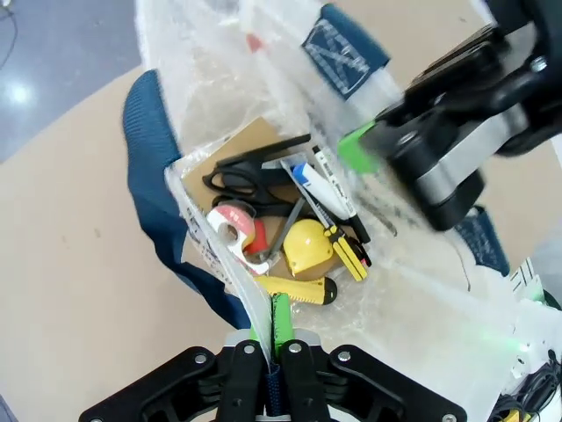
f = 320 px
the point at [77, 200] distance from viewpoint:
390 mm.
direct distance the point at [440, 54]–the point at [381, 392]:
594 mm.
the point at [130, 75] → the point at [97, 261] length:
275 mm.
straight-line distance the point at [116, 284] to the point at [77, 200]:
131 mm.
the point at [130, 75] distance to camera:
411 mm.
depth of the point at [97, 261]:
388 mm.
lens-to-point at [41, 403] distance:
350 mm.
